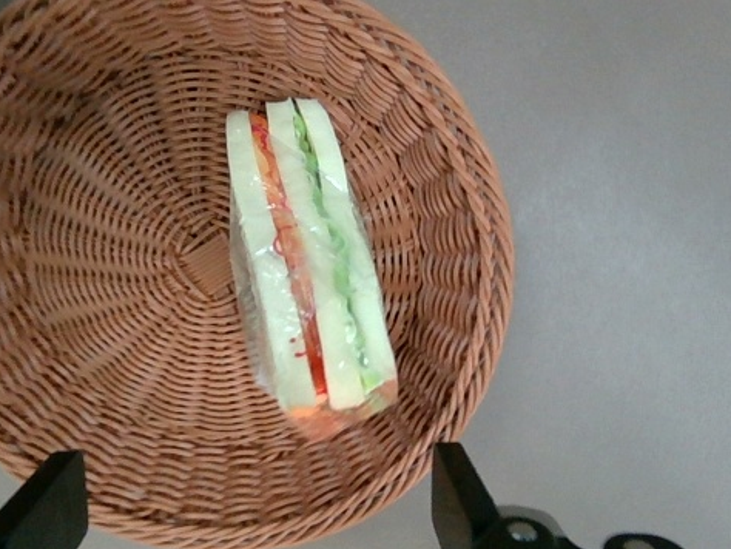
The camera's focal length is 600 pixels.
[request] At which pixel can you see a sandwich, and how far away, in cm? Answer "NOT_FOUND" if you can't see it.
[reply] (307, 279), 23.0 cm
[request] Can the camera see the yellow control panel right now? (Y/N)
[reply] N
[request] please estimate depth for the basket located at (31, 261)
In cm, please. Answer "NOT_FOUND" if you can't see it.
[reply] 31.9 cm
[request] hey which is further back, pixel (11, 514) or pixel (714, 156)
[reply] pixel (714, 156)
